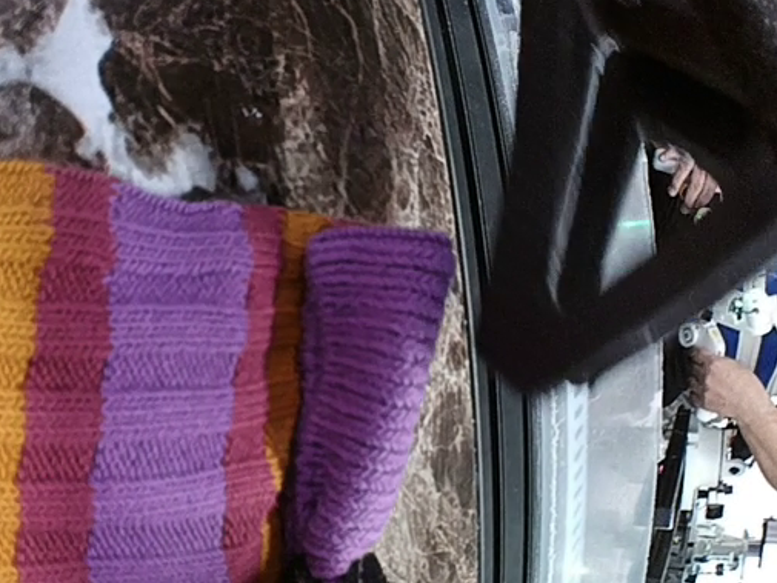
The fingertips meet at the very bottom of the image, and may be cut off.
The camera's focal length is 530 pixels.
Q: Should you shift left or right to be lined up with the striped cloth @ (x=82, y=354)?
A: left
